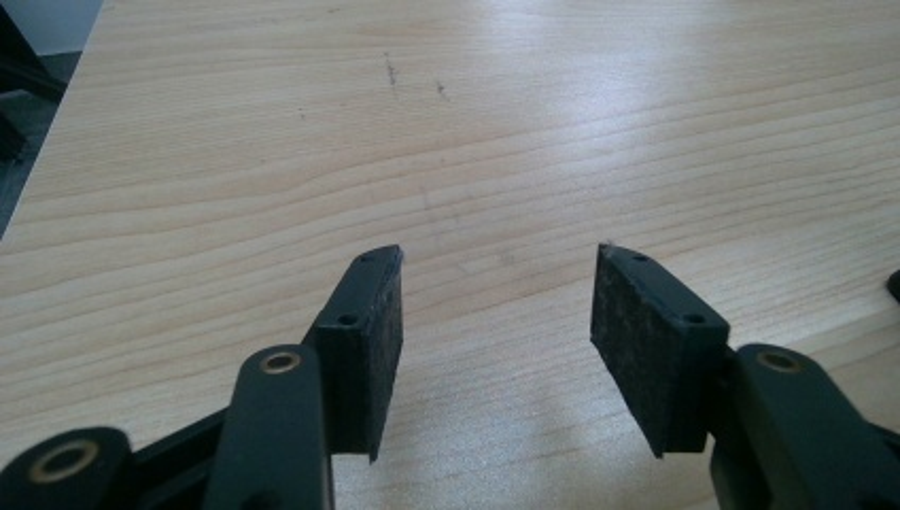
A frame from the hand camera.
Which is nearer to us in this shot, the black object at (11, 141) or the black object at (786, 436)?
black object at (786, 436)
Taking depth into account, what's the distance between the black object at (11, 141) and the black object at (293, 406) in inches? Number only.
56.2
